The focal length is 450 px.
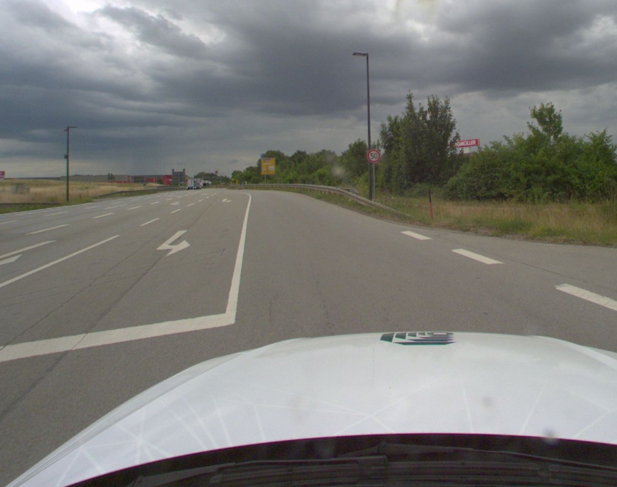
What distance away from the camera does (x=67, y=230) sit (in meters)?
17.8

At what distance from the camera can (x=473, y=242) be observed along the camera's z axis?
8.67 metres

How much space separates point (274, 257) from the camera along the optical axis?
898 centimetres

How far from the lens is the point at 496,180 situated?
1823cm

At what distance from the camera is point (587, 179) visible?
16.1m

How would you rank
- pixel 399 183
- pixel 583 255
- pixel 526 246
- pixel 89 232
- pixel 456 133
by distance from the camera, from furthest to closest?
pixel 399 183 → pixel 456 133 → pixel 89 232 → pixel 526 246 → pixel 583 255

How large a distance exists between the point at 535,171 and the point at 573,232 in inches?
437

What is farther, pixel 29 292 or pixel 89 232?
pixel 89 232

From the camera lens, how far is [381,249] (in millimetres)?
8874

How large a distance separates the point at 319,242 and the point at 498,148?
1225cm

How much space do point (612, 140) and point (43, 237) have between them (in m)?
20.8

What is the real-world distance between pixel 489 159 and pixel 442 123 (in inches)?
254

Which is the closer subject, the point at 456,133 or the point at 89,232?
the point at 89,232

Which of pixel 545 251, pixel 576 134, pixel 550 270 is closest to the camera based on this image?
pixel 550 270

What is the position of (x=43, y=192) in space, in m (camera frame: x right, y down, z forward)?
(-30.64, -6.66, 62.22)

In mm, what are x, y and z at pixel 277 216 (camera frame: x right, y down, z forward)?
(-1026, -1060, 18025)

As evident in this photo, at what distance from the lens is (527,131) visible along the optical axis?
18549 millimetres

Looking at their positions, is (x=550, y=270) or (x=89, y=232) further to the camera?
(x=89, y=232)

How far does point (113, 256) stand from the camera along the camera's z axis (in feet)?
35.2

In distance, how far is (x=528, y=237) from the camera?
886 cm

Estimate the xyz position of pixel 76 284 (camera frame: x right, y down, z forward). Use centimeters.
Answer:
(-341, 54, 809)

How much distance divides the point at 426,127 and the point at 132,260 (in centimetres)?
1869

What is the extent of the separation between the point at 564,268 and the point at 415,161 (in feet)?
68.2
